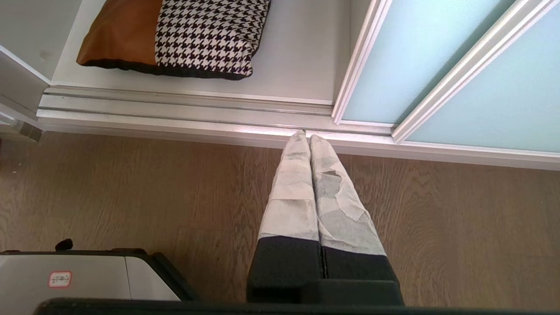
Operator: Please tell me the depth of the point at (452, 46) as seen from the camera.
(A) 194 millimeters (B) 396 millimeters (C) 808 millimeters (D) 1650 millimeters
Robot: (B)
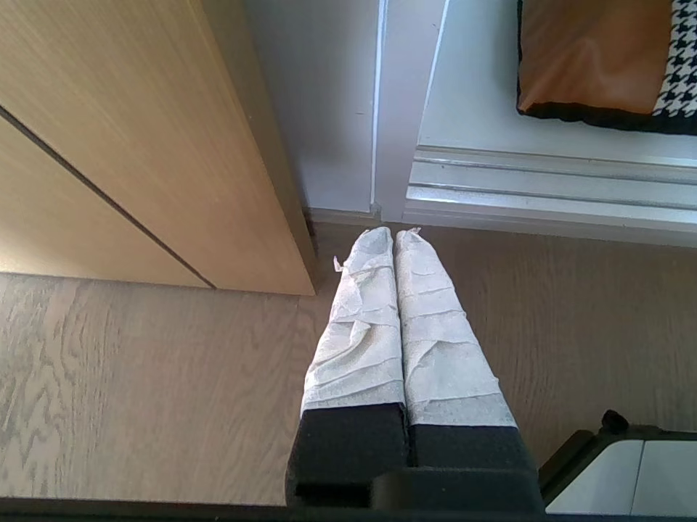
Operator: Please tell me the depth of the point at (536, 270) as seen from the camera.
(A) 403 millimeters (B) 724 millimeters (C) 1300 millimeters (D) 2336 millimeters
Robot: (B)
